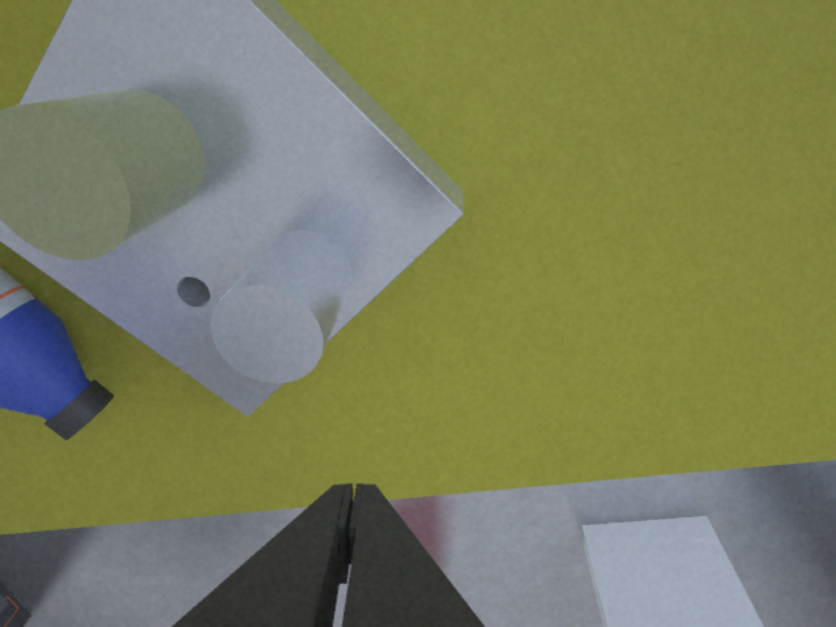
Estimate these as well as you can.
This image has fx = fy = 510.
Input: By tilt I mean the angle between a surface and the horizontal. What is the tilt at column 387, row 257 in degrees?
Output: 0 degrees.
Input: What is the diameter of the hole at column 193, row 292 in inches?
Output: 0.6 in.
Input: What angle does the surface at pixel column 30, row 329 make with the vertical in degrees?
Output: 8 degrees.
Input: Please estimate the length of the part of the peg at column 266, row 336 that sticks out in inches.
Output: 2.0 in.
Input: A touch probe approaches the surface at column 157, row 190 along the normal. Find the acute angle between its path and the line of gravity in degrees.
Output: 90 degrees.
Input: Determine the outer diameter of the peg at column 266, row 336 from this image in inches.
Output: 1.5 in.
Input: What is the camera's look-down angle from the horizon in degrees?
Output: 61 degrees.
